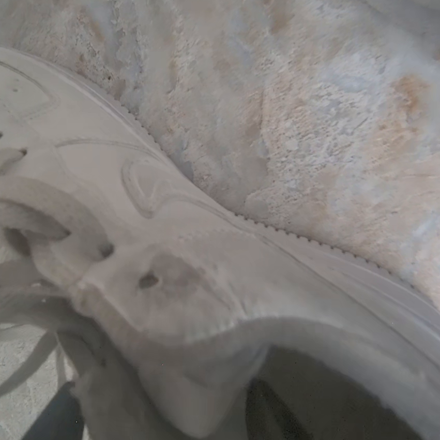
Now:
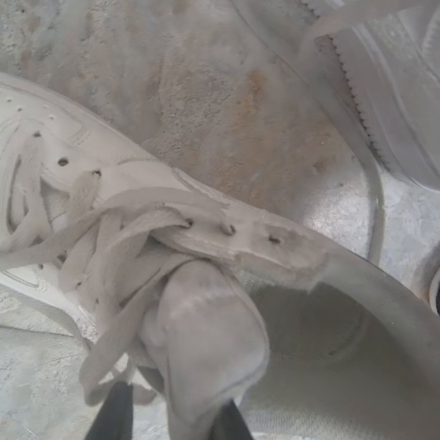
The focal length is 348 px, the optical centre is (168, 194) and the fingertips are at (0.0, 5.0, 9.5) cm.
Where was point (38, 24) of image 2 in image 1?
[124, 86]
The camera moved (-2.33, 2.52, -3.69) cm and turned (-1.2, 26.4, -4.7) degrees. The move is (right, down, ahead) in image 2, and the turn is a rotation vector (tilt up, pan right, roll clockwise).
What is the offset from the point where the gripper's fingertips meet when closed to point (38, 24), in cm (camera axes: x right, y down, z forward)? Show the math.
Same point in image 1: (124, 86)
Lens distortion: small
Without the rotation = (124, 86) rotated by (1.2, -26.4, 4.7) degrees = (-52, 46)
Disparity in x = -52 − 38 = -90 px
Pixels from centre = -52 − 168 = -220 px
Depth = (focal length × move right − pixels from centre × move ahead) ÷ disparity = (348 × (-2.33) − (-220) × (-3.69)) ÷ (-90) = (-810.84 − 811.8) ÷ (-90) = -1622.64 ÷ (-90) = 18.0 cm
Right of the camera ≈ -6.7 cm
Down from the camera ≈ -8.3 cm
From the fingertips = (right, down, depth) − fingertips = (-6.7, -8.3, 18.0) − (0.0, 5.0, 9.5) = (-6.7, -13.3, 8.5) cm
Between the fingers? no
